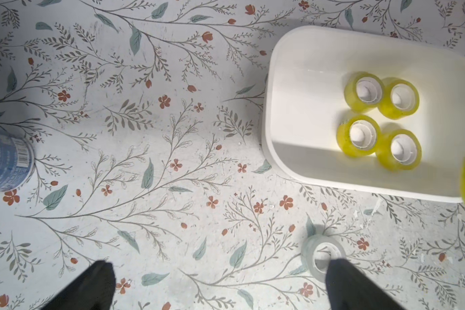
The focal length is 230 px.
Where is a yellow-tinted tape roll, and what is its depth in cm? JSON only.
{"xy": [357, 132], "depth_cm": 30.4}
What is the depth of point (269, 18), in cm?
32.8
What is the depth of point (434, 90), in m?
0.293
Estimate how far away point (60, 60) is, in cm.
30.0
